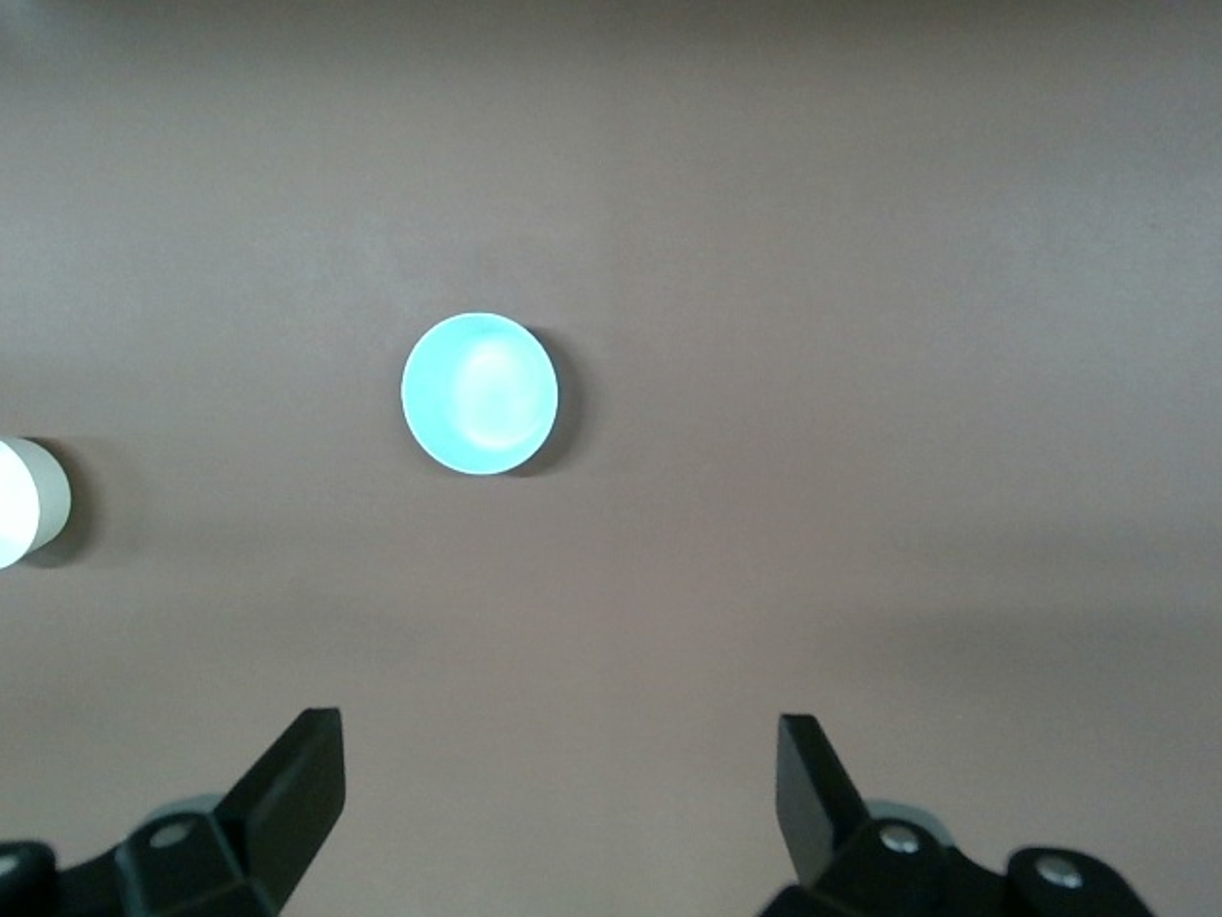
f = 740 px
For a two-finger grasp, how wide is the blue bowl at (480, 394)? Around 12.1 cm across.
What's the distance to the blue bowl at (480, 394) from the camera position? I'd estimate 59.1 cm.
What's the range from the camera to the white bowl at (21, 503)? Maybe 60.3 cm.
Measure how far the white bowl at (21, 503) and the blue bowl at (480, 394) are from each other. About 39.2 cm.
